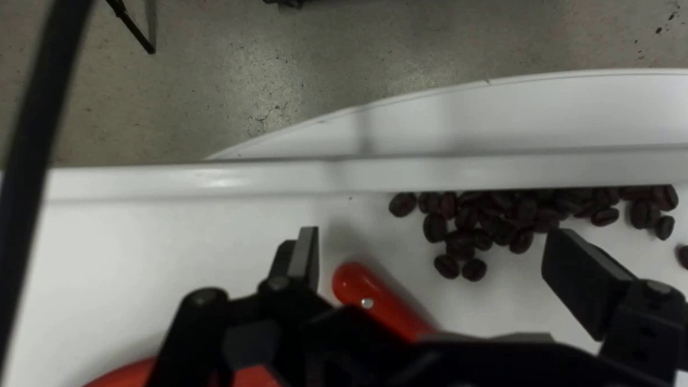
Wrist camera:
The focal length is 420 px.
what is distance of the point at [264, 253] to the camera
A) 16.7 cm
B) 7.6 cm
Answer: A
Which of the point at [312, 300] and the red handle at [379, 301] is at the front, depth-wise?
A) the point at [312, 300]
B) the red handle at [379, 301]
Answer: A
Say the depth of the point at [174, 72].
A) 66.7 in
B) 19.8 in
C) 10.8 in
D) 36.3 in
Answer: D
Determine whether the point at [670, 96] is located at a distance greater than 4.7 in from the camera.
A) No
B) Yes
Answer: B
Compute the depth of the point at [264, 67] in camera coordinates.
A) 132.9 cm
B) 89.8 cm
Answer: B
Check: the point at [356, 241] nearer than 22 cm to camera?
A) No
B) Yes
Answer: B
